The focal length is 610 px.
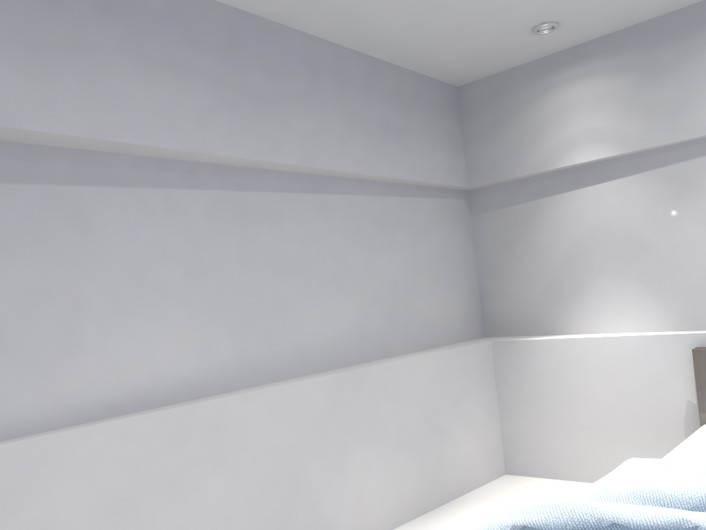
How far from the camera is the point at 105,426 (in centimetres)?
237

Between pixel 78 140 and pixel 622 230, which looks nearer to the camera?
pixel 78 140

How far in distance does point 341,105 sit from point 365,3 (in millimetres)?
600

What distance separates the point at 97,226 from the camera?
252 cm

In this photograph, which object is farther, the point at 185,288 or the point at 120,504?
the point at 185,288

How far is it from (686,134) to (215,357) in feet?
9.46

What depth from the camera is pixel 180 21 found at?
2737mm

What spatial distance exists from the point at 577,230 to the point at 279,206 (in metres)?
2.03

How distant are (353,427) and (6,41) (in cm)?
233

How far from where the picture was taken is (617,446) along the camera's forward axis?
370 cm

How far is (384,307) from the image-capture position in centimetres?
376

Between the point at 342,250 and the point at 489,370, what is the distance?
140 centimetres

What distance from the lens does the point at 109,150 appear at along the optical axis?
256 centimetres

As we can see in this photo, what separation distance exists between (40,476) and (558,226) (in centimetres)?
332

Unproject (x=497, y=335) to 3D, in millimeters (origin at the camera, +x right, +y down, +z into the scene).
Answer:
(1053, 515, 4457)

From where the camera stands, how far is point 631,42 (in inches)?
145

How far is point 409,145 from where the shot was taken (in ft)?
13.0

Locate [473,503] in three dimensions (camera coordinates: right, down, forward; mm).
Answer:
(721, 1419, 3642)

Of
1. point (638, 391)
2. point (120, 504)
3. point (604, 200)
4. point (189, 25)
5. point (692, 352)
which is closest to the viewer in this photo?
point (120, 504)

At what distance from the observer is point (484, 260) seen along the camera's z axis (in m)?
4.51

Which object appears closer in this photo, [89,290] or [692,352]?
[89,290]

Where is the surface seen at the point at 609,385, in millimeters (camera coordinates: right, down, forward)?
(1562, 732, 3718)

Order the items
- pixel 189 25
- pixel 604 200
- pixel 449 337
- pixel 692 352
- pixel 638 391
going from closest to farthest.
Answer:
pixel 189 25 < pixel 692 352 < pixel 638 391 < pixel 604 200 < pixel 449 337
